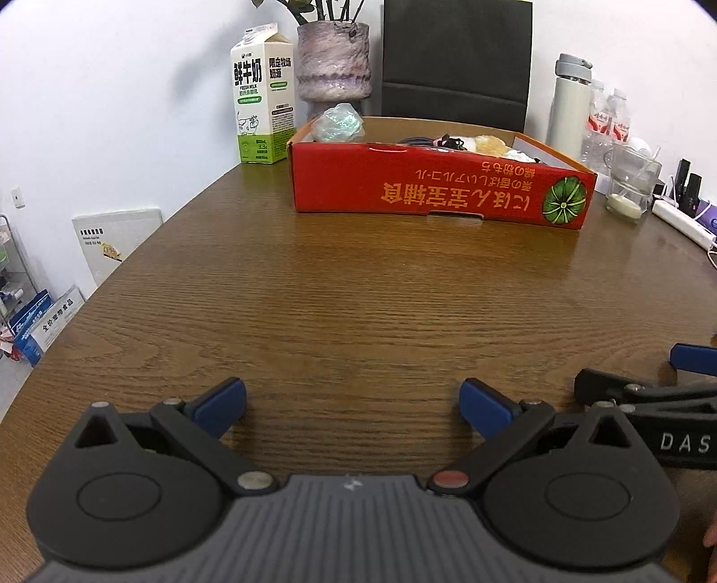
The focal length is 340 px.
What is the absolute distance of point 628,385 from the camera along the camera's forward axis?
107mm

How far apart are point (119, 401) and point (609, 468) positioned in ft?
0.671

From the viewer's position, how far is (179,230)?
30.0 centimetres

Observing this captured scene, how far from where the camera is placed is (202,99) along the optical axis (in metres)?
0.582

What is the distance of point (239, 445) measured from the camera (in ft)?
0.428

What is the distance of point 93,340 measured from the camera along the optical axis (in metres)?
0.175

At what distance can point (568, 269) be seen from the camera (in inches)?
9.75

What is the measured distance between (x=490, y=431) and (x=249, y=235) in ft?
0.820

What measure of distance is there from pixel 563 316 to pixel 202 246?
291mm

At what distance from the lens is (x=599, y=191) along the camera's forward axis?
0.468m

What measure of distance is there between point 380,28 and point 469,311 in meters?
0.584

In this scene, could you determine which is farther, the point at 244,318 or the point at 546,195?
the point at 546,195

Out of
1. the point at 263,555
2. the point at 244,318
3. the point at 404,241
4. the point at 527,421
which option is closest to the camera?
the point at 263,555

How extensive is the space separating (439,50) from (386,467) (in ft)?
1.867

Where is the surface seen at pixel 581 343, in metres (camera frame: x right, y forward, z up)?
(0.144, 0.178, -0.027)

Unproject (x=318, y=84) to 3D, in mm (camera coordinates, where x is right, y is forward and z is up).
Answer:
(-59, 458, 351)

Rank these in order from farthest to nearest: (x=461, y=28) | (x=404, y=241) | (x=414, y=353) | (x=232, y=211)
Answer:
1. (x=461, y=28)
2. (x=232, y=211)
3. (x=404, y=241)
4. (x=414, y=353)

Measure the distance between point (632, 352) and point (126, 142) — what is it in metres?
1.012

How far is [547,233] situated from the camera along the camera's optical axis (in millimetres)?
300

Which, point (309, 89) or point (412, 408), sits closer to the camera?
point (412, 408)

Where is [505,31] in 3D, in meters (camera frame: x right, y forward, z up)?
(0.243, 0.369, 0.438)

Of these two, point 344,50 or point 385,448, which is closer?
point 385,448

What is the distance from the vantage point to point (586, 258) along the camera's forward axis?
0.870 ft
